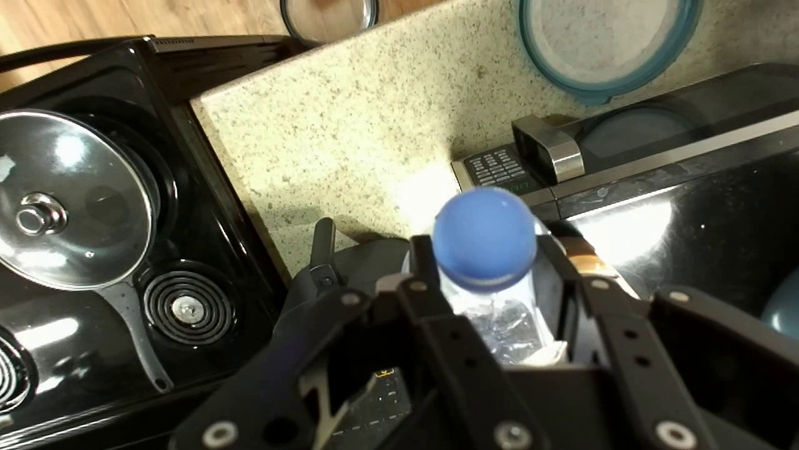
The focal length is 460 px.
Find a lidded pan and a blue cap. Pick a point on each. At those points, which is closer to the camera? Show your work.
Lidded pan: at (69, 200), depth ≈ 63.2 cm
Blue cap: at (485, 234), depth ≈ 15.0 cm
Depths: 15.0 < 63.2
Closer to the camera: blue cap
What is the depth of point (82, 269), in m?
0.671
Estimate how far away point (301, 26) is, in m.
1.480
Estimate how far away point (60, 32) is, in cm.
147.5
